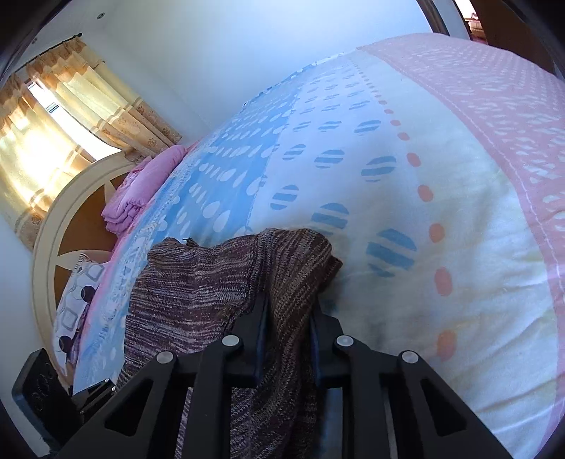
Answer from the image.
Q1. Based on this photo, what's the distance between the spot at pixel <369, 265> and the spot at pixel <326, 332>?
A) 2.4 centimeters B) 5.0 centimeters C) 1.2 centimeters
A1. B) 5.0 centimeters

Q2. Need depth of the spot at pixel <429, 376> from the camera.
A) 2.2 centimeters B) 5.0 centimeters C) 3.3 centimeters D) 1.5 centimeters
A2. B) 5.0 centimeters

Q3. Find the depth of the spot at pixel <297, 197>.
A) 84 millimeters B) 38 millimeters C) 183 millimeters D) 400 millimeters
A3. C) 183 millimeters

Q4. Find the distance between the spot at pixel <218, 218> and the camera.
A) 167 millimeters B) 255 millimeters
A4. B) 255 millimeters

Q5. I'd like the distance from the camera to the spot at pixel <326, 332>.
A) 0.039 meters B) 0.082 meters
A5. B) 0.082 meters

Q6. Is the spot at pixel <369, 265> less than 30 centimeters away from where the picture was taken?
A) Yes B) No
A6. A) Yes

